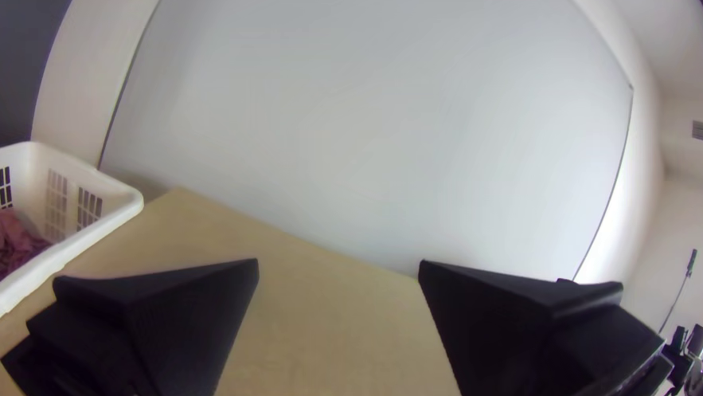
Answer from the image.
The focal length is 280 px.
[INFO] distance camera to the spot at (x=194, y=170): 62 cm
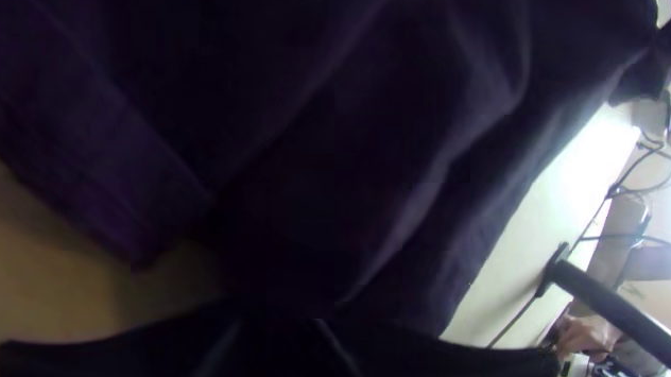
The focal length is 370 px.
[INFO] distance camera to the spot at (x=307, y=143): 9 cm
